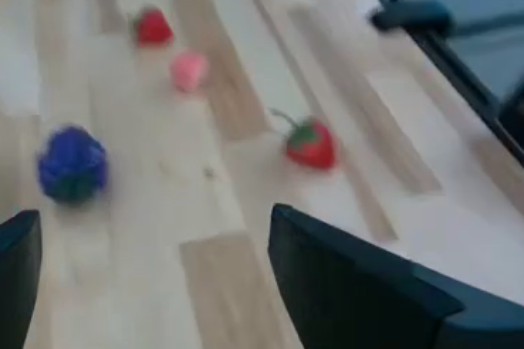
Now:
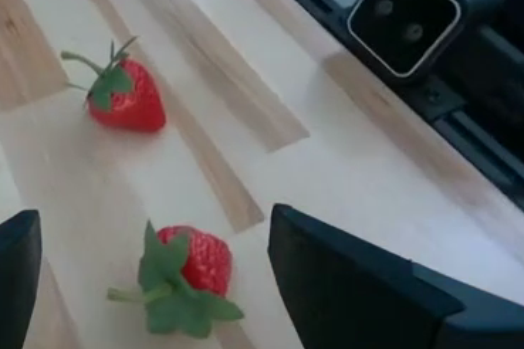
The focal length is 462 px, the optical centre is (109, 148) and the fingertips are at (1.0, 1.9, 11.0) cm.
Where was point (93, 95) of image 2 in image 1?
[290, 142]
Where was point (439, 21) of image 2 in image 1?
out of view
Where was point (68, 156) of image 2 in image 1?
[267, 177]
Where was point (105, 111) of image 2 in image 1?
[295, 152]
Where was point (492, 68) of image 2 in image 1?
out of view
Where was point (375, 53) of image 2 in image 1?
[515, 141]
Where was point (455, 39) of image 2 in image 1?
out of view
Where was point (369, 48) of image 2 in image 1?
[511, 138]
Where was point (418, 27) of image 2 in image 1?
out of view
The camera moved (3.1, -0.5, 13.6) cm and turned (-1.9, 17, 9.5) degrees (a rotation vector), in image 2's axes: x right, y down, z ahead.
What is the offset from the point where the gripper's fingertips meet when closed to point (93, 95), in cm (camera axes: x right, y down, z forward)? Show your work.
Match in image 1: (290, 142)
Lens distortion: small
With the camera's turn undone = (290, 142) rotated by (1.9, -17, -9.5) degrees = (141, 111)
Shift in x = 141 - 93 = 48 px
Pixels from centre = 141 - 109 = 32 px
Depth = (focal length * move right - pixels from centre * move ahead) / shift = (462 * 3.1 - 32 * 13.6) / 48 = (1432.2 - 435.2) / 48 = 997 / 48 = 20.8 cm
Right of the camera = (x - centre x) * depth / focal length = (93 - 109) * 20.8 / 462 = -0.7 cm
Down from the camera = (y - centre y) * depth / focal length = (95 - 148) * 20.8 / 462 = -2.4 cm
Offset = (right, down, depth) - fingertips = (-0.7, -2.4, 20.8) - (1.0, 1.9, 11.0) = (-1.7, -4.3, 9.8) cm
If I closed now, would that point be between the fingertips? no
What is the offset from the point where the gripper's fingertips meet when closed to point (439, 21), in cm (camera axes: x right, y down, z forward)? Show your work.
Match in image 1: out of view, so can't triangulate
Depth by eye ≈ 19.4 cm
Right of the camera ≈ 14.0 cm
Down from the camera ≈ -5.4 cm
Offset = (right, down, depth) - fingertips = (14.0, -5.4, 19.4) - (1.0, 1.9, 11.0) = (13.0, -7.3, 8.4) cm
If I closed now, would that point be between the fingertips? no
